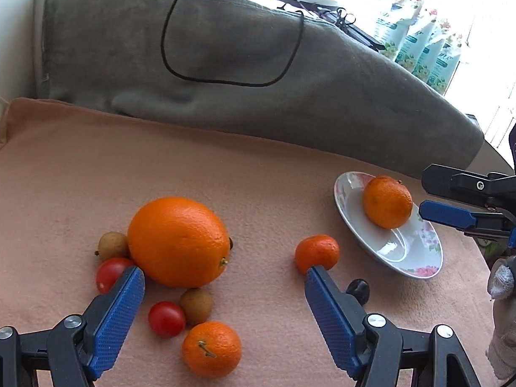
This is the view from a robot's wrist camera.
[request] How wide does the big orange @ (177, 240) measure?
[1] 240 mm [2] 71 mm [3] 39 mm [4] 130 mm
[reply] 2
[request] Range to the tan round fruit @ (195, 303)?
[1] 305 mm [2] 563 mm [3] 165 mm [4] 1040 mm
[reply] 3
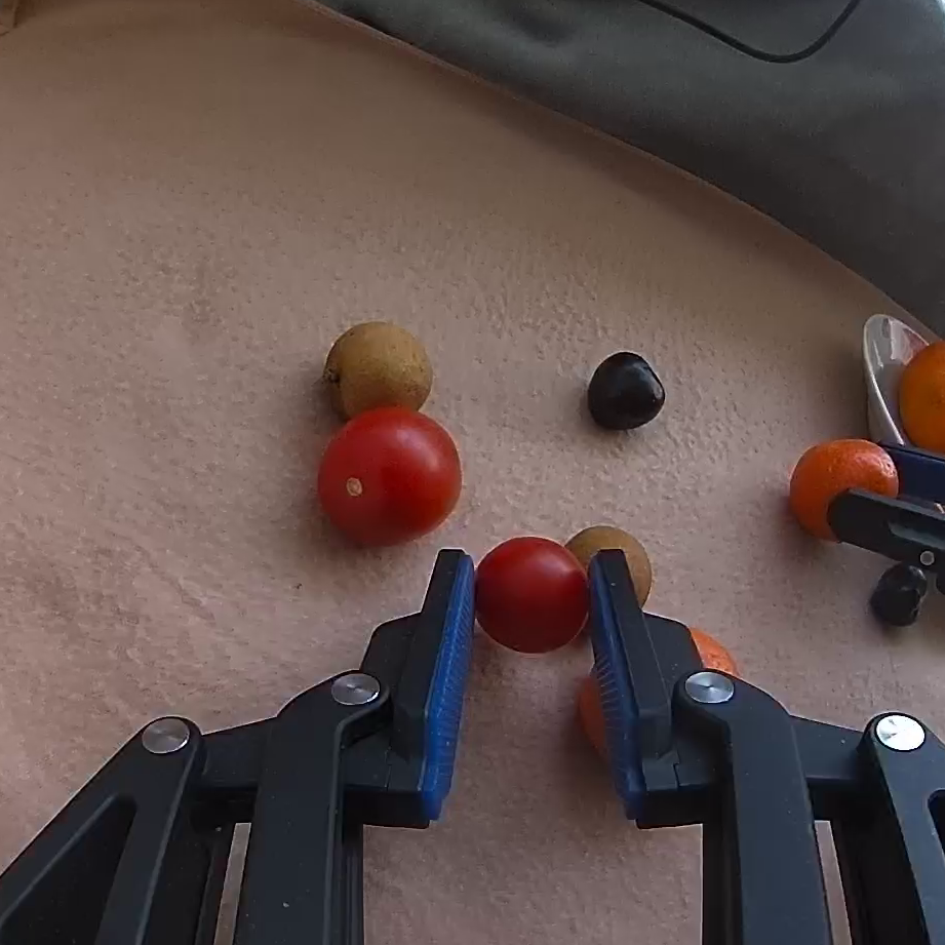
[request] How wide does the cherry tomato @ (387, 481) measure?
[1] 31 mm [2] 20 mm [3] 79 mm [4] 50 mm
[reply] 1
[request] Range to the cherry tomato @ (387, 481)?
[1] 67 mm [2] 127 mm
[reply] 2
